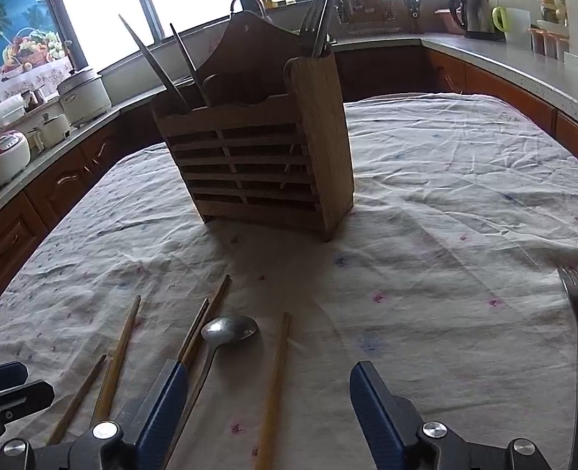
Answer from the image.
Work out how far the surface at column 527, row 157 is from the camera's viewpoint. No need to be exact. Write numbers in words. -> Thirty centimetres
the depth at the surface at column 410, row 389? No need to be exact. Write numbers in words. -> Fifteen centimetres
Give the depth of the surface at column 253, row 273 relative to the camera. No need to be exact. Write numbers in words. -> Twenty-five centimetres
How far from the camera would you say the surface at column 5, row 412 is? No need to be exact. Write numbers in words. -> Eleven centimetres
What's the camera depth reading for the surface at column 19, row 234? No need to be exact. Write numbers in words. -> Eighty-six centimetres
